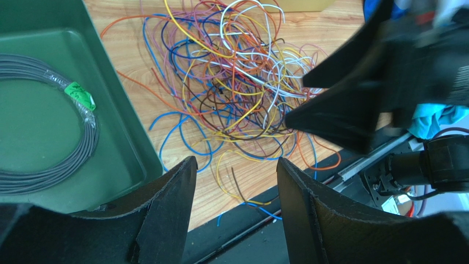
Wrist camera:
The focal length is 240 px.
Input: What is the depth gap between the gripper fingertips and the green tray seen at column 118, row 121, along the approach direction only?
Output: 8.8 cm
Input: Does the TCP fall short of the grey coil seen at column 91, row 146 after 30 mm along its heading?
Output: yes
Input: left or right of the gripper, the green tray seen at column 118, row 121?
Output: left
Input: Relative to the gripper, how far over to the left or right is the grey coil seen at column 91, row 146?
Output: left by 13.8 cm
